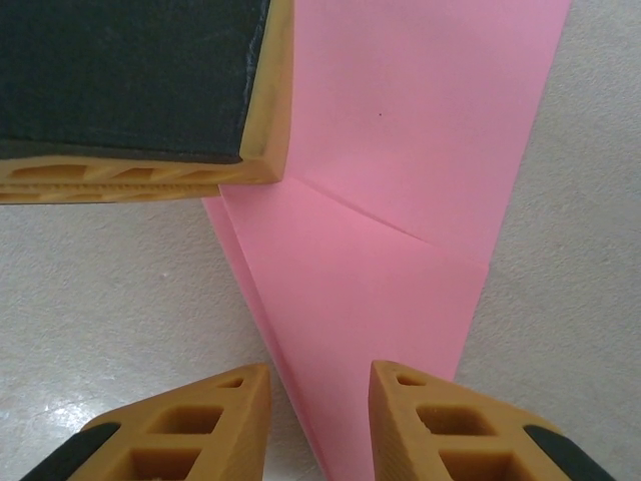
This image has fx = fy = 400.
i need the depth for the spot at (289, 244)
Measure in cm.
approximately 11.9 cm

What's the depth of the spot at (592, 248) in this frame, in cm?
approximately 12.1 cm

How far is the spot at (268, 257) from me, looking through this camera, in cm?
approximately 11.8 cm

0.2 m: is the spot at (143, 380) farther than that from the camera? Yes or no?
no

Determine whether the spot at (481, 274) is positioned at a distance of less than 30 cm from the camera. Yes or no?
yes

